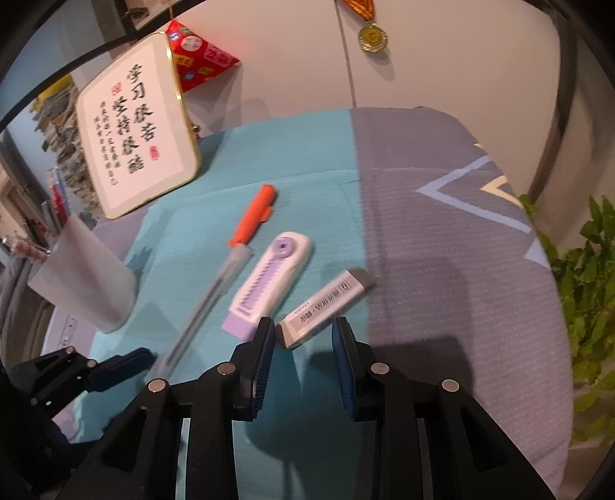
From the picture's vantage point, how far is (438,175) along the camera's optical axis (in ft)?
0.587

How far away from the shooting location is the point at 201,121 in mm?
510

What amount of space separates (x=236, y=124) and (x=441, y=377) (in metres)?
0.642

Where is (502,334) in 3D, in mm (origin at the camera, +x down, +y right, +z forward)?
(42, 115, 99)

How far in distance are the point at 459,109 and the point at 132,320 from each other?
0.661 metres

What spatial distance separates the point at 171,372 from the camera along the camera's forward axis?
5.07 inches

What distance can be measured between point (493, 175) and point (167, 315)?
0.316 meters

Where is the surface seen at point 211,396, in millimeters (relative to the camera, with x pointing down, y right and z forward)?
(42, -29, 62)

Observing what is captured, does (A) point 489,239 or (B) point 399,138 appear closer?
(A) point 489,239

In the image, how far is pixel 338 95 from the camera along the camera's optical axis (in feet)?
1.389

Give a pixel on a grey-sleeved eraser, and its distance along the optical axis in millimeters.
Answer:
[327,304], 127 millimeters

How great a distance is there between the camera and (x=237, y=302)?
0.439 feet

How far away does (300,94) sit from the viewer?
0.433 m

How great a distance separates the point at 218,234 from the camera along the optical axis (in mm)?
193

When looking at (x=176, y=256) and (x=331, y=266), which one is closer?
(x=331, y=266)

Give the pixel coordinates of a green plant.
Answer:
[584, 292]

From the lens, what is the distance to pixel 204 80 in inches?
14.85

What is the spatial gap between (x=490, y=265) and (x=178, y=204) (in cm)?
30.3

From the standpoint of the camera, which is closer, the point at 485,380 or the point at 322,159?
the point at 485,380
